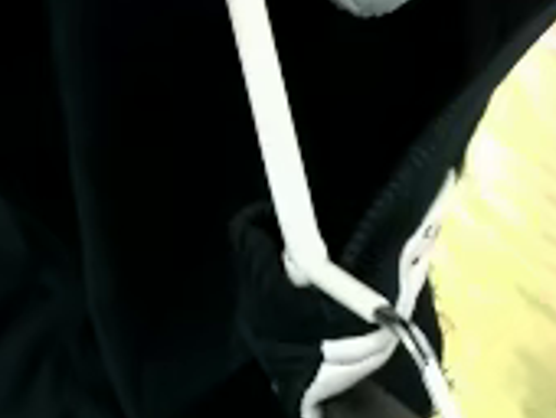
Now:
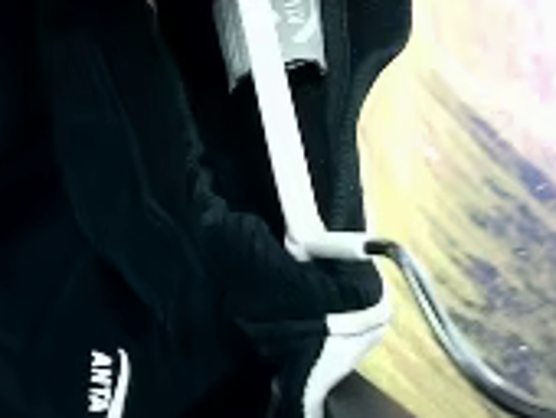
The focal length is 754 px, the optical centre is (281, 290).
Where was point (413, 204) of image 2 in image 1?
[543, 108]
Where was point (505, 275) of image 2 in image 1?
out of view
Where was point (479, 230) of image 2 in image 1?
out of view
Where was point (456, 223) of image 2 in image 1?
out of view
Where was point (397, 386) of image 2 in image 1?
out of view
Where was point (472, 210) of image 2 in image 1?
out of view
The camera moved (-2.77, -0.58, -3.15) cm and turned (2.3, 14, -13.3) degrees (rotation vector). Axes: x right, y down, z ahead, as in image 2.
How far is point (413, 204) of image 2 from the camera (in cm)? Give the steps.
In image 1: (543, 108)
Lens distortion: small
With the camera's turn undone = (543, 108) rotated by (-2.3, -14, 13.3) degrees = (378, 189)
Shift in x = 378 - 413 = -35 px
Pixels from centre = 378 - 281 = 97 px
Depth = (focal length * move right - pixels from centre * move ahead) / shift = (754 * (-2.77) - 97 * (-3.15)) / (-35) = (-2088.58 - (-305.55)) / (-35) = -1783.03 / (-35) = 50.9 cm
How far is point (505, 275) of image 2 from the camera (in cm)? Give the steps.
In image 1: out of view, so can't triangulate
Depth ~ 52.9 cm
